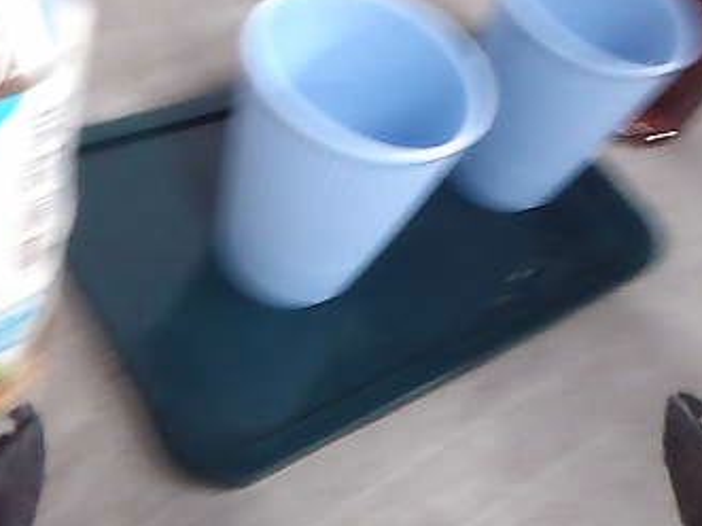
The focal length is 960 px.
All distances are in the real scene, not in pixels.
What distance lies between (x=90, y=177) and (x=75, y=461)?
0.118m

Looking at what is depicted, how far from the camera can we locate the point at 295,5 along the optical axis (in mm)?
329

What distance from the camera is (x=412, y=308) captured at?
0.402 meters

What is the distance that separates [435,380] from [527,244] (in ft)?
0.308

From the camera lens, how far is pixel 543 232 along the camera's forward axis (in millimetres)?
450

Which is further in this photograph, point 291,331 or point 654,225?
point 654,225

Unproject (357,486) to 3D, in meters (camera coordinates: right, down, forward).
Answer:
(0.002, 0.080, 0.353)

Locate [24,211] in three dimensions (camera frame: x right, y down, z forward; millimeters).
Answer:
(-75, -12, 222)

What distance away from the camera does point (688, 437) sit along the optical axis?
0.377ft

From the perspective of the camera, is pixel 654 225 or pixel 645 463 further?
pixel 654 225

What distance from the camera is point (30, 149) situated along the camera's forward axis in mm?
207

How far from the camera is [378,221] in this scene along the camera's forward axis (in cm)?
33.6

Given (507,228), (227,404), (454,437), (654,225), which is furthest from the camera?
(654,225)

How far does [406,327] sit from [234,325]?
0.071 meters

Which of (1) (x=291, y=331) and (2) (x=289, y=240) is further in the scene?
(1) (x=291, y=331)

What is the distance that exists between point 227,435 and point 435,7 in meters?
0.286

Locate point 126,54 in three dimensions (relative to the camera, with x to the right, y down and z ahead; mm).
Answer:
(-103, -96, 437)

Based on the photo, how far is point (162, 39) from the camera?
1.475 ft

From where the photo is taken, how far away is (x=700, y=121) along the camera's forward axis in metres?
0.542

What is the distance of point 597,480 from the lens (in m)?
0.385

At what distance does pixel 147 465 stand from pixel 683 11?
10.73 inches

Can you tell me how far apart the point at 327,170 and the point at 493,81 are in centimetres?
12.4

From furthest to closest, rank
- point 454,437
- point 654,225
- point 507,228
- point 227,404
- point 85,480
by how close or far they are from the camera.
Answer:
point 654,225, point 507,228, point 454,437, point 227,404, point 85,480
